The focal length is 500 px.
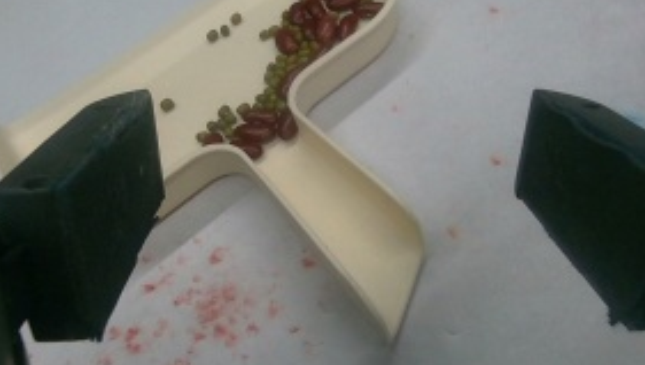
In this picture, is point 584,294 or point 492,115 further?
point 492,115

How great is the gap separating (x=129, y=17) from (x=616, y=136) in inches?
9.75

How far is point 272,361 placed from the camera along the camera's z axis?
0.150 m

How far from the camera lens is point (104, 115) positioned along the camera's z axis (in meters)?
0.093

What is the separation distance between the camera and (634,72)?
16.9cm

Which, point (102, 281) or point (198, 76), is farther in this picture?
point (198, 76)

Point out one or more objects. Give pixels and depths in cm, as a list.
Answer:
- beans (294,53): 20.8 cm

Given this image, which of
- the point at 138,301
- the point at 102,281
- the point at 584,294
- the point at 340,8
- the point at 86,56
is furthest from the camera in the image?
the point at 86,56

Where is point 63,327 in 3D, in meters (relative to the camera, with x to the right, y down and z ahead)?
(-0.039, 0.022, 0.076)

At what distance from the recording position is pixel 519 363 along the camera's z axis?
134 mm

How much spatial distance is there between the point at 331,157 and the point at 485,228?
0.188 feet

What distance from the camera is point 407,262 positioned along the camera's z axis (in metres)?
0.155

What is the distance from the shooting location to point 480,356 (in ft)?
0.449

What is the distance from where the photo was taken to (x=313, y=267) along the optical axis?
16.2 centimetres

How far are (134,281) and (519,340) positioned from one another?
0.126m

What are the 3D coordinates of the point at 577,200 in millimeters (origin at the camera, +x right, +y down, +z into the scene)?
(46, 3, 92)

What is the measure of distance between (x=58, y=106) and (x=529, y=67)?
20.8 cm

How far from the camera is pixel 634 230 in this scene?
78mm
